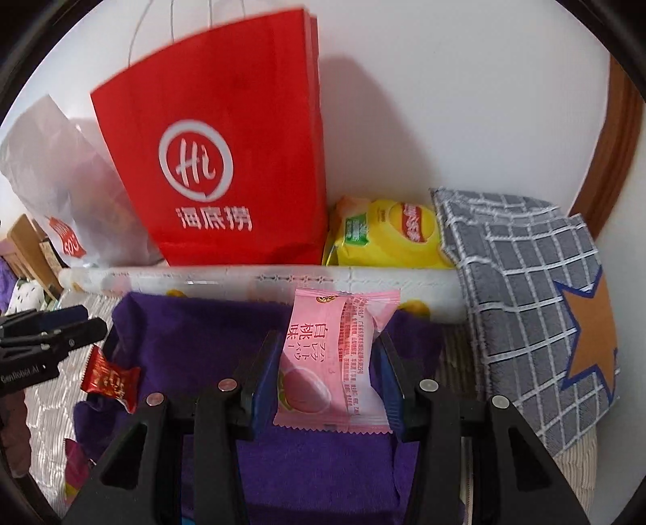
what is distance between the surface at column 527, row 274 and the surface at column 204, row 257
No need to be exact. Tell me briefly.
About 0.38 m.
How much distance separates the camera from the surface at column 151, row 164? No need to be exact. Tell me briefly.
Roughly 0.18 m from the viewpoint.
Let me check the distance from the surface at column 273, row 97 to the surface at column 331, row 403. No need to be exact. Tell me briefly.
I'd say 0.18 m.
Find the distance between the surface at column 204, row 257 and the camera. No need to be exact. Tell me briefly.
I'd estimate 0.28 m.
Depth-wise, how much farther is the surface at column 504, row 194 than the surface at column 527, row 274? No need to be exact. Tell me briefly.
Something like 0.08 m.
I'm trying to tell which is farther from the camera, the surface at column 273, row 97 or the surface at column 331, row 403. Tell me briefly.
The surface at column 273, row 97 is more distant.
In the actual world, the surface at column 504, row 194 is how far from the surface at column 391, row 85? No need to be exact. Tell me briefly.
Estimated: 0.23 m.
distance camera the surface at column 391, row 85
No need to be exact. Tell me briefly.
Depth: 0.22 m.
